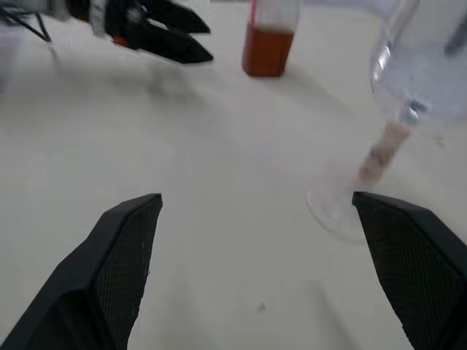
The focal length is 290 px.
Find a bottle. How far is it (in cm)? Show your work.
Location: (273, 23)
Edge pixels: (246, 33), (292, 40)
Size in pixels = sqrt((292 - 246)^2 + (40 - 33)^2) = 47 px
Actual size: about 6.0 cm
Distance from the camera = focal length * actual size / size in pixels = 290 * 6.0 / 47 = 37.0 cm
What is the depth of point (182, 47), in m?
0.30
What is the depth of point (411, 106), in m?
0.15
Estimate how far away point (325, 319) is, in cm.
15.5
